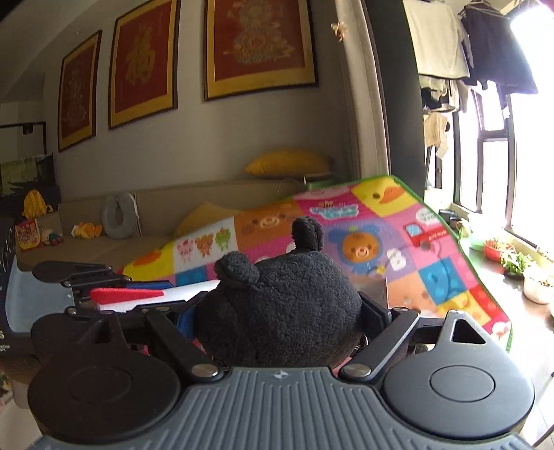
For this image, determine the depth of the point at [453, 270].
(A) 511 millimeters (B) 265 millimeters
(A)
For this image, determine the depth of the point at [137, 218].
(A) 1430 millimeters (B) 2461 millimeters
(A)
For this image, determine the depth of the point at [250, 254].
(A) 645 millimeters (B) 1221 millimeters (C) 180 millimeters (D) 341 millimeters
(A)
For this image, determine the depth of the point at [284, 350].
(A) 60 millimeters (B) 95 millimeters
(B)
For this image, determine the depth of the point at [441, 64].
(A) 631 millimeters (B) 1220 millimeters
(B)
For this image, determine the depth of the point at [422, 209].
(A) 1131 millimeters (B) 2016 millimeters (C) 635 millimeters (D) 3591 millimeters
(C)
